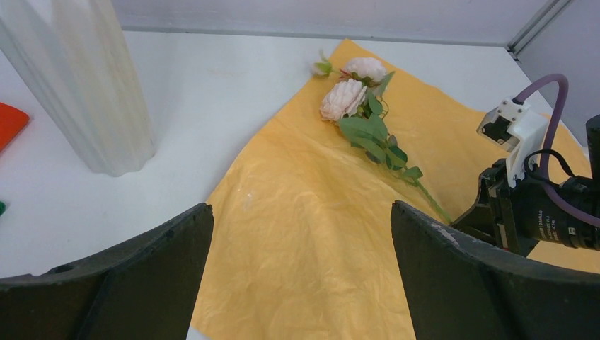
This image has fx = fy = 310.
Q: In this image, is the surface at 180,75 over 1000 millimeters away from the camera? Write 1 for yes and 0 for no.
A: 0
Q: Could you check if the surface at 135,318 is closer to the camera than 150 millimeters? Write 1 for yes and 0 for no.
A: 1
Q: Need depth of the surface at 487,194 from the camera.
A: 320 millimeters
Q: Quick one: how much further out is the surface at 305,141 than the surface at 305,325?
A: 127 millimeters
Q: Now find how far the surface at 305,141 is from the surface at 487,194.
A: 229 millimeters
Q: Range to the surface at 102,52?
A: 226 millimeters
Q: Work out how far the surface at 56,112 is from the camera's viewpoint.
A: 255 millimeters
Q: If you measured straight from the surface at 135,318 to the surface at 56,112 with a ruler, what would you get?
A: 256 millimeters
